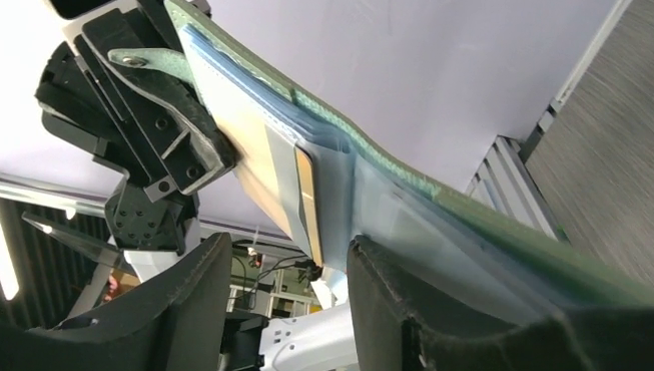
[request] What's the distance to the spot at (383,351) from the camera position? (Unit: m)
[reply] approximately 0.085 meters
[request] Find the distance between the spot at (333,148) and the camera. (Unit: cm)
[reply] approximately 11.2 centimeters
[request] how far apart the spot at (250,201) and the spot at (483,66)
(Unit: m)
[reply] approximately 0.428 meters
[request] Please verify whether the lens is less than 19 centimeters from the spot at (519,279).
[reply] yes
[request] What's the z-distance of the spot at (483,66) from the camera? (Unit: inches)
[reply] approximately 24.3 inches
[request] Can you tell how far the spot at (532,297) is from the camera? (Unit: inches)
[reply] approximately 3.6 inches
